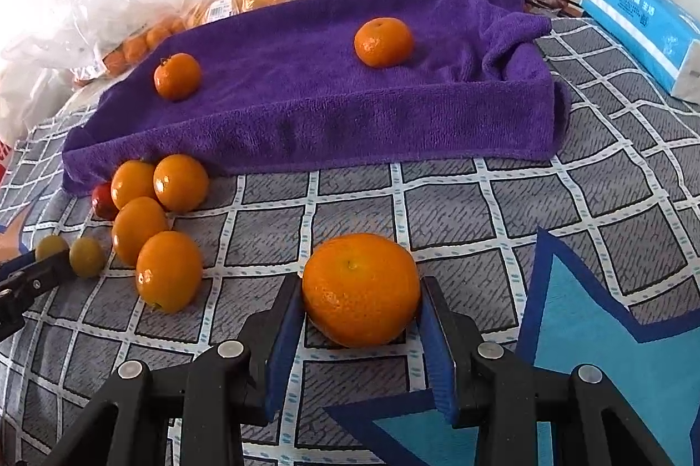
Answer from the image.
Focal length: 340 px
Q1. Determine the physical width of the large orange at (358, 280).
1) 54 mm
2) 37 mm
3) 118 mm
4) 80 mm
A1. 2

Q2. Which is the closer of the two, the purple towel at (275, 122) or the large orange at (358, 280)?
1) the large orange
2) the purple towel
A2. 1

